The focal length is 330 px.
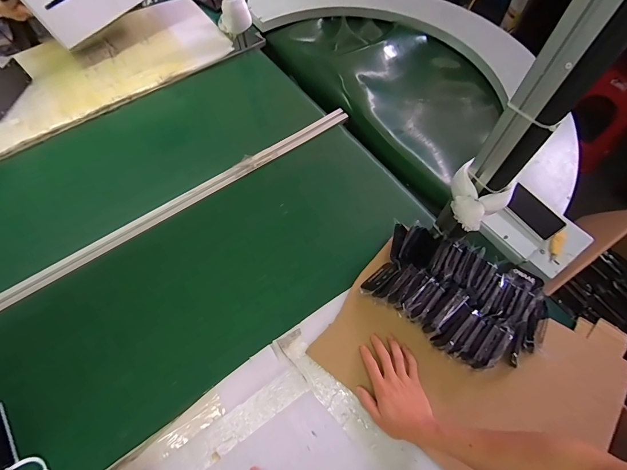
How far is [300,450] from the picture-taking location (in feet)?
1.913

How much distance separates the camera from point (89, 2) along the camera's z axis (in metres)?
0.981

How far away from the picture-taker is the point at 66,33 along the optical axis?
3.249 ft

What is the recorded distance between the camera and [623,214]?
91.8 cm

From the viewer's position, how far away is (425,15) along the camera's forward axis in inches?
45.63

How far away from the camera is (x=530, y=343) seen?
595mm

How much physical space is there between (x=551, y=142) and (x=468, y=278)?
47.5cm

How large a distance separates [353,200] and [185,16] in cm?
95.2

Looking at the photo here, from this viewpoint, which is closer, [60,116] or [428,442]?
[428,442]

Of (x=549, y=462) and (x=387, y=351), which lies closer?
(x=549, y=462)

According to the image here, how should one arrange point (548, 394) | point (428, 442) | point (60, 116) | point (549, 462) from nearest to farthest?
point (549, 462)
point (428, 442)
point (548, 394)
point (60, 116)

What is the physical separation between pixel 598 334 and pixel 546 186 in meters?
0.339

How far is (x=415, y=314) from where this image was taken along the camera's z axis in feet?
2.044

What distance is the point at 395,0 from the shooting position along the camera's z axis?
1196 millimetres

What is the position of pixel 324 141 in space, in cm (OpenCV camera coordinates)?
(3.1, -26.3, 92.3)

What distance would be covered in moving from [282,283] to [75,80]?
0.959 meters

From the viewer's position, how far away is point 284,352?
0.651 metres

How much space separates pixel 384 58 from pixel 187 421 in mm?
1103

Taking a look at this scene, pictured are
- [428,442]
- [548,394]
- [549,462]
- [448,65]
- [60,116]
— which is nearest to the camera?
[549,462]

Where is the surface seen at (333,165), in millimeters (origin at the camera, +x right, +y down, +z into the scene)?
(54, -189, 891)

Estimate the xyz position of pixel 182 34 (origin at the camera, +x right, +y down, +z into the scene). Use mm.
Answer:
(-431, -658, 1077)

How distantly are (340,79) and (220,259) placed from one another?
0.691 meters

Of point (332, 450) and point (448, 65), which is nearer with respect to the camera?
point (332, 450)
